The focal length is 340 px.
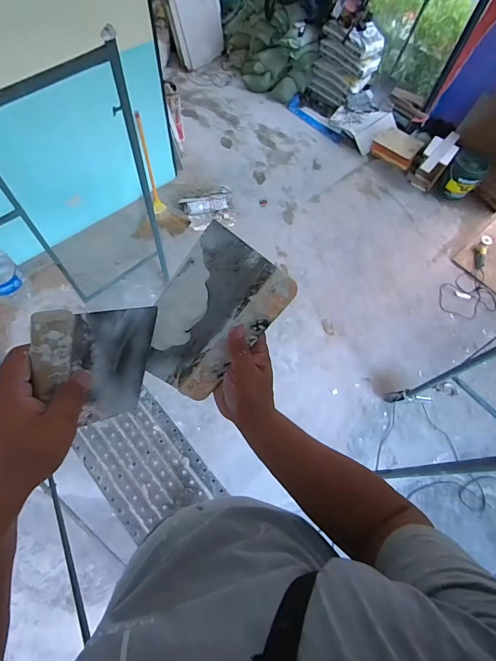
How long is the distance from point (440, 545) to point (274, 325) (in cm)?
230.4

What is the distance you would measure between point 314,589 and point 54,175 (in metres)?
2.554

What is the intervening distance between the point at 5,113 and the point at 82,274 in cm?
93.2

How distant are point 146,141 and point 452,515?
3.242m

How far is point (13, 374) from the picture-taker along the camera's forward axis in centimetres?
27.7

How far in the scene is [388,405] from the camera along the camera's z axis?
89.42 inches

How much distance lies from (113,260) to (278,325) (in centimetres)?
133.4

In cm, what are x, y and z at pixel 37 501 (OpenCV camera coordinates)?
(-114.5, 93.0, 181.3)

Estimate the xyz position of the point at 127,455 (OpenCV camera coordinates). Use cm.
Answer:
(-48.7, 50.6, 136.1)

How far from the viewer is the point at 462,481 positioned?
2097 millimetres

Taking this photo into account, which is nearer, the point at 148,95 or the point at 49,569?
the point at 49,569

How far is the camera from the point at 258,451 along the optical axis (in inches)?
16.83

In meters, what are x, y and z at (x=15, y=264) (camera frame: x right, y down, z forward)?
(-1.019, -0.291, 1.460)

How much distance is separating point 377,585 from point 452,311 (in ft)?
8.970

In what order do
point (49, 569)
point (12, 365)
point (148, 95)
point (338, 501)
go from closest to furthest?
point (12, 365) → point (338, 501) → point (49, 569) → point (148, 95)

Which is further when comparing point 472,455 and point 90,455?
point 472,455

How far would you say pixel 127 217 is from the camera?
8.652 ft

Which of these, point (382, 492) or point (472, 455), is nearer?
point (382, 492)

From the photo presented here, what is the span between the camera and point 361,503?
413mm

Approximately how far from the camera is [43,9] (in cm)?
185.7

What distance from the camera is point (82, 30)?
1.979 metres

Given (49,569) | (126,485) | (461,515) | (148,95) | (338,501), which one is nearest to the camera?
(338,501)

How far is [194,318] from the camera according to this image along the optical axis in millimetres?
386
